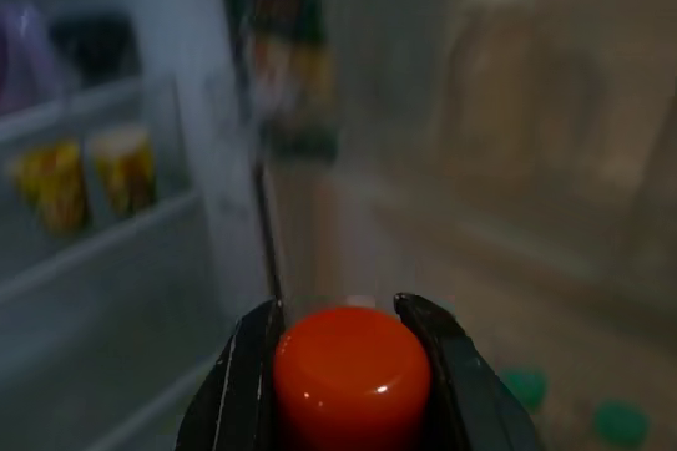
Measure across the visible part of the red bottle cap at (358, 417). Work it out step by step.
Physical span ≈ 2.1 cm
Edges: (279, 423), (422, 413)
Apparent span = √((422 - 279)² + (423 - 413)²) = 143 px
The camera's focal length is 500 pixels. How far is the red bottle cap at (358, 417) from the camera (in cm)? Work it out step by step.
Distance from the camera = focal length · physical span / apparent span = 500 · 2.1 / 143 = 7.3 cm
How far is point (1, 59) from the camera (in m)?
0.509
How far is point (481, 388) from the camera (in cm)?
7.2
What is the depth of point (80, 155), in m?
0.594
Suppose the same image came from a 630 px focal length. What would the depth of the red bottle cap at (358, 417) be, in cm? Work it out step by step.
Distance from the camera = focal length · physical span / apparent span = 630 · 2.1 / 143 = 9.3 cm
